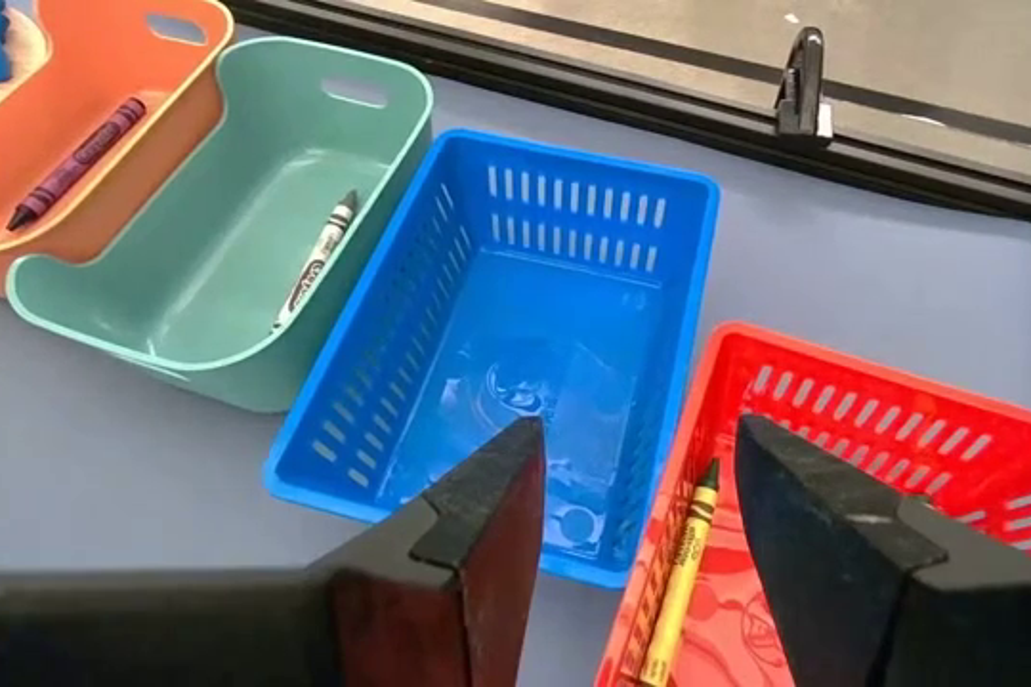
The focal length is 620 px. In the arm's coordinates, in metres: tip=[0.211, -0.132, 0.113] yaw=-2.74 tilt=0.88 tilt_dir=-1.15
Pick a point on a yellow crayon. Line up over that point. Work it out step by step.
Yellow crayon: pixel (682, 569)
Going straight down, the gripper lands at: (635, 536)
Offset right in the picture: about 0.017 m
Offset up in the picture: about -0.001 m
Picture right, in the arm's axes = (cos(yaw), sin(yaw)) = (cos(-2.74), sin(-2.74)) = (-0.920, -0.391)
Picture up, in the arm's axes = (-sin(yaw), cos(yaw)) = (0.391, -0.920)
Move = offset right * picture right + offset up * picture up = 0.017 * (-0.920, -0.391) + (-0.001) * (0.391, -0.920) = (-0.016, -0.006) m
Target = tip + move = (0.211, -0.132) + (-0.016, -0.006) = (0.195, -0.138) m
Distance to move = sqrt((-0.016)^2 + (-0.006)^2) = 0.017 m
Already lined up (within 0.02 m)? 0.017 < 0.02, so yes
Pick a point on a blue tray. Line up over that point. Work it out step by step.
Blue tray: pixel (524, 327)
Going straight down, the gripper lands at: (635, 536)
Offset right in the picture: about -0.042 m
Offset up in the picture: about 0.100 m
Picture right, in the arm's axes = (cos(yaw), sin(yaw)) = (cos(-2.74), sin(-2.74)) = (-0.920, -0.391)
Picture up, in the arm's axes = (-sin(yaw), cos(yaw)) = (0.391, -0.920)
Move = offset right * picture right + offset up * picture up = -0.042 * (-0.920, -0.391) + 0.100 * (0.391, -0.920) = (0.078, -0.076) m
Target = tip + move = (0.211, -0.132) + (0.078, -0.076) = (0.289, -0.208) m
Distance to move = sqrt(0.078^2 + (-0.076)^2) = 0.109 m
Already lined up (within 0.02 m)? 0.109 >= 0.02, so no
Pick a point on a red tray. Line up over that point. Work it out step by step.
Red tray: pixel (896, 458)
Going straight down, the gripper lands at: (635, 536)
Offset right in the picture: about 0.093 m
Offset up in the picture: about 0.034 m
Picture right, in the arm's axes = (cos(yaw), sin(yaw)) = (cos(-2.74), sin(-2.74)) = (-0.920, -0.391)
Picture up, in the arm's axes = (-sin(yaw), cos(yaw)) = (0.391, -0.920)
Move = offset right * picture right + offset up * picture up = 0.093 * (-0.920, -0.391) + 0.034 * (0.391, -0.920) = (-0.072, -0.068) m
Target = tip + move = (0.211, -0.132) + (-0.072, -0.068) = (0.139, -0.200) m
Distance to move = sqrt((-0.072)^2 + (-0.068)^2) = 0.099 m
Already lined up (within 0.02 m)? 0.099 >= 0.02, so no
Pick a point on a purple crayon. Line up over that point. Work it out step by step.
Purple crayon: pixel (75, 163)
Going straight down, the gripper lands at: (635, 536)
Offset right in the picture: about -0.258 m
Offset up in the picture: about 0.181 m
Picture right, in the arm's axes = (cos(yaw), sin(yaw)) = (cos(-2.74), sin(-2.74)) = (-0.920, -0.391)
Picture up, in the arm's axes = (-sin(yaw), cos(yaw)) = (0.391, -0.920)
Move = offset right * picture right + offset up * picture up = -0.258 * (-0.920, -0.391) + 0.181 * (0.391, -0.920) = (0.308, -0.066) m
Target = tip + move = (0.211, -0.132) + (0.308, -0.066) = (0.519, -0.198) m
Distance to move = sqrt(0.308^2 + (-0.066)^2) = 0.315 m
Already lined up (within 0.02 m)? 0.315 >= 0.02, so no
